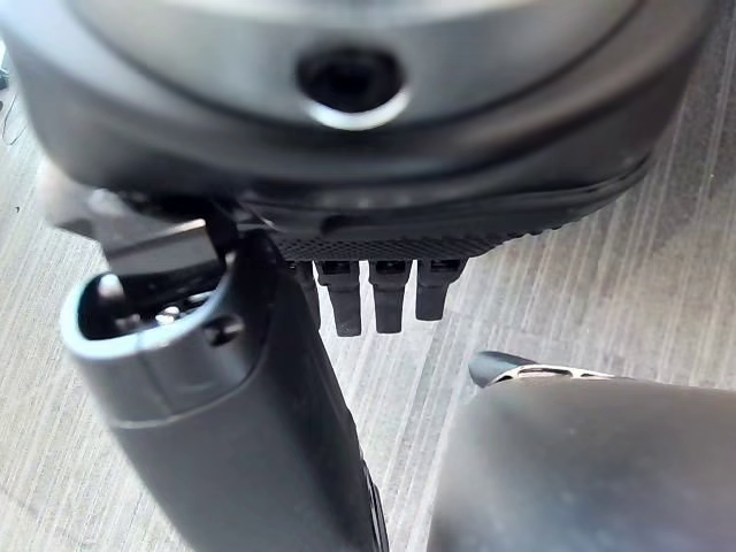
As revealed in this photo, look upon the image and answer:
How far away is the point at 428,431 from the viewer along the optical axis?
0.617 metres

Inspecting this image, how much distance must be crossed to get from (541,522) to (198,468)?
0.254ft

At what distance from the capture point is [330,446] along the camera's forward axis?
69 millimetres

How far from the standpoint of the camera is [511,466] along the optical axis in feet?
0.331

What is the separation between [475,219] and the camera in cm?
6.9

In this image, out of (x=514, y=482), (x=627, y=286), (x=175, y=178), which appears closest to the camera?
(x=175, y=178)

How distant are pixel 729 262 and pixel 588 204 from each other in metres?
0.681

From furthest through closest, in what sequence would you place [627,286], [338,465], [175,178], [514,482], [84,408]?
1. [84,408]
2. [627,286]
3. [514,482]
4. [338,465]
5. [175,178]

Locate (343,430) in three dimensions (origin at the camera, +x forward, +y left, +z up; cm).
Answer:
(7.7, 0.5, -3.2)

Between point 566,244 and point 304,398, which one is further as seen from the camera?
point 566,244

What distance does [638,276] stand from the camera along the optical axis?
55.4 centimetres

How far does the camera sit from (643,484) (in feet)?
0.258

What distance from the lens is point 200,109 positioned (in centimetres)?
4.4

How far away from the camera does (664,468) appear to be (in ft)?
0.267

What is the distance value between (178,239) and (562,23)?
59 mm

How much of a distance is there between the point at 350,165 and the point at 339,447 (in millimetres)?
56

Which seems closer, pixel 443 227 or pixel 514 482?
pixel 443 227

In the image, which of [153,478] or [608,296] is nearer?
[153,478]

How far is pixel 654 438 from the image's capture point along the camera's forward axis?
3.60 inches

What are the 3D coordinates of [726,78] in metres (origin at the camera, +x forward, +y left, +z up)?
(0.551, -0.590, 0.343)

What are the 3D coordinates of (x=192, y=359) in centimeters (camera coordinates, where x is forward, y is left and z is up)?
(4.8, 2.4, -1.0)

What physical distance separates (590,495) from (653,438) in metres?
0.027

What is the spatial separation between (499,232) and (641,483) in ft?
0.218
